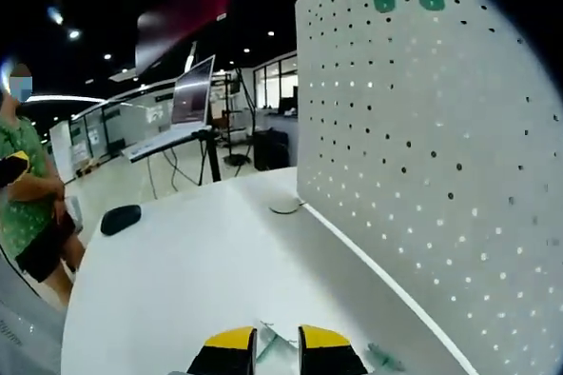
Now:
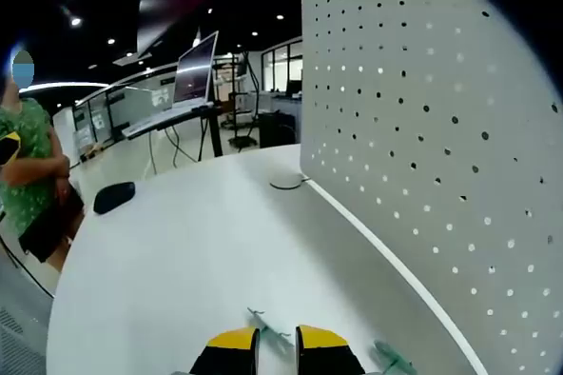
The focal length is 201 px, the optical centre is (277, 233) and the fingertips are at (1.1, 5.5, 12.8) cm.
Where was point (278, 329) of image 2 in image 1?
[286, 337]
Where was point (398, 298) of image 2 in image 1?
[389, 310]
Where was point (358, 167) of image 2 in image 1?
[350, 193]
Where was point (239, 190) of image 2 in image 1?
[240, 215]
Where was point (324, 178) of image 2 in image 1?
[320, 202]
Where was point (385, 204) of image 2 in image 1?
[375, 226]
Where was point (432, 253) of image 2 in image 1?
[415, 268]
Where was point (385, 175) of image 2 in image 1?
[374, 202]
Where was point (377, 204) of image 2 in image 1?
[367, 227]
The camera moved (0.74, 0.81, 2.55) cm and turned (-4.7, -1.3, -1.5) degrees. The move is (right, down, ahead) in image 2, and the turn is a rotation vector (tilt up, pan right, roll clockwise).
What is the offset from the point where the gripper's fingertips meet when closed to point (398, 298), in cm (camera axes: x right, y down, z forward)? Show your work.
Same point in image 1: (389, 310)
Lens distortion: too large to triangulate
Depth ≈ 15.4 cm
Right of the camera ≈ 11.2 cm
Down from the camera ≈ 6.0 cm
From the fingertips = (right, down, depth) − fingertips = (11.2, 6.0, 15.4) − (1.1, 5.5, 12.8) = (10.1, 0.5, 2.6) cm
Would the fingertips close on that exact spot? no
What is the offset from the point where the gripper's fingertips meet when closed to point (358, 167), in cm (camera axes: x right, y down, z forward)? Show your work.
Same point in image 1: (350, 193)
Lens distortion: too large to triangulate
Depth ≈ 19.8 cm
Right of the camera ≈ 8.8 cm
Down from the camera ≈ -7.2 cm
From the fingertips = (right, down, depth) − fingertips = (8.8, -7.2, 19.8) − (1.1, 5.5, 12.8) = (7.7, -12.7, 7.0) cm
Would the fingertips close on that exact spot? no
